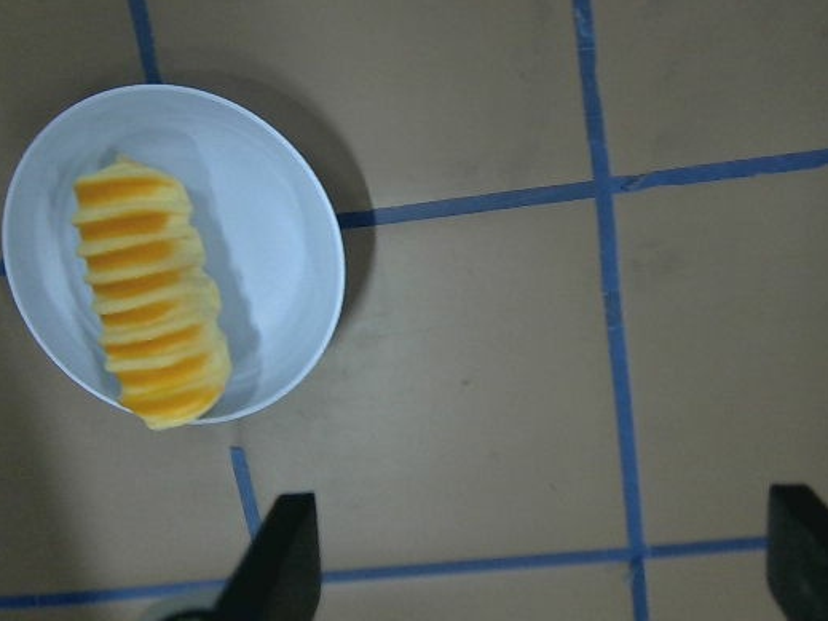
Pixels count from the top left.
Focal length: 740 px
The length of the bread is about six inches.
